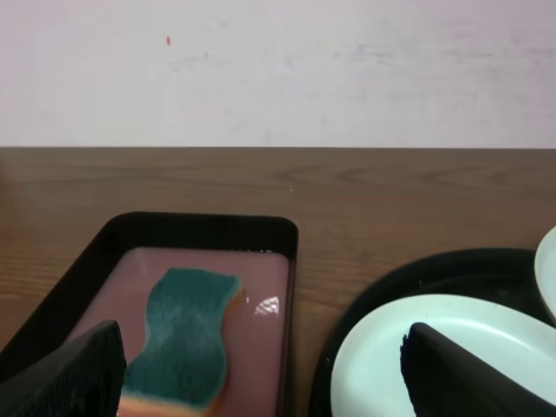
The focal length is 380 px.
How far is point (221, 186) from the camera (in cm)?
50.7
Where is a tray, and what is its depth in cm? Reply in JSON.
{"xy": [484, 273], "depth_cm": 33.7}
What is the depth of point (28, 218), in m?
0.46
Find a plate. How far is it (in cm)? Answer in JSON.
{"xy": [520, 345], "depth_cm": 26.8}
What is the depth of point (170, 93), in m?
0.58
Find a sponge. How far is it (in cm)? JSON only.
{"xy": [176, 372], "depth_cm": 23.7}
